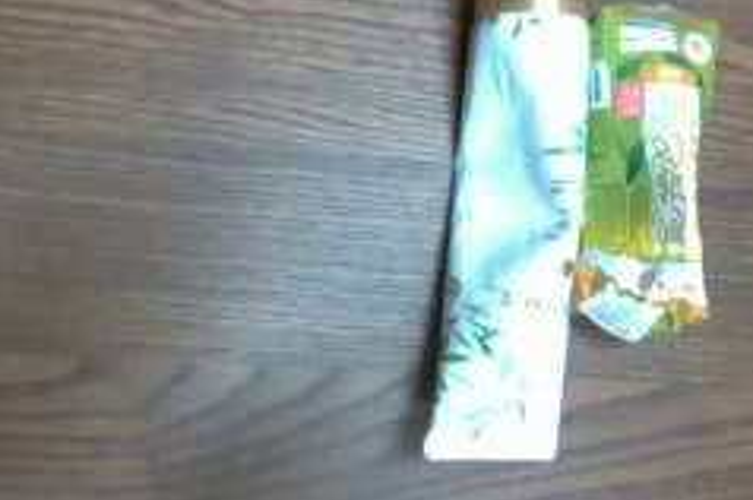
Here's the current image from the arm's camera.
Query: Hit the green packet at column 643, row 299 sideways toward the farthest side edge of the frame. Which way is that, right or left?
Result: left
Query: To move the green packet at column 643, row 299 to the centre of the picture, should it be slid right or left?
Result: left
